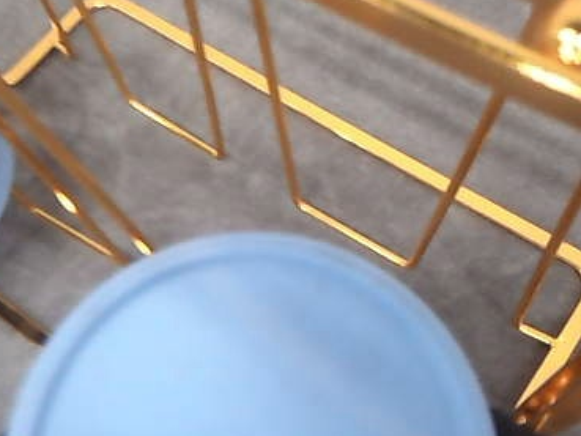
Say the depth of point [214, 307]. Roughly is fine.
~0.10 meters
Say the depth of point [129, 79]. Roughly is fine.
~0.28 meters
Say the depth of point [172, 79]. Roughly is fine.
~0.28 meters
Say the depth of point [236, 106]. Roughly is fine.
~0.27 meters
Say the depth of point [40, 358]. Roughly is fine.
~0.09 meters
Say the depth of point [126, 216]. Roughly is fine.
~0.25 meters
